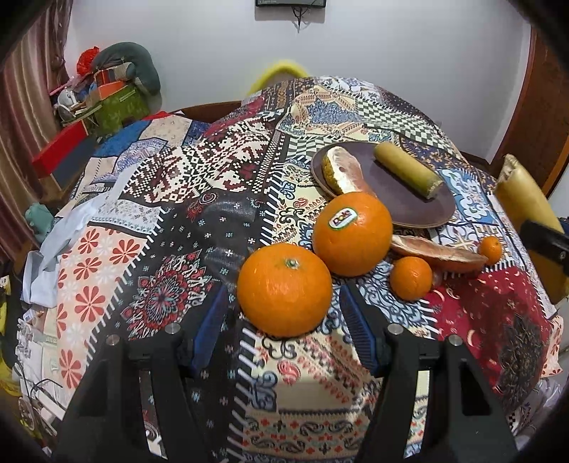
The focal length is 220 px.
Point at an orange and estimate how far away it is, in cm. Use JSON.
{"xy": [283, 283], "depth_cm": 12.2}
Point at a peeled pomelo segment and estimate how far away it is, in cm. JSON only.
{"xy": [449, 259], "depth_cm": 14.7}
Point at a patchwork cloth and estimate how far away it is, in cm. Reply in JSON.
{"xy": [196, 208], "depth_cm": 20.8}
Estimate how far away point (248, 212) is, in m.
0.207
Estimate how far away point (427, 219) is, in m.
0.199
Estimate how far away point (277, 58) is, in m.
1.060
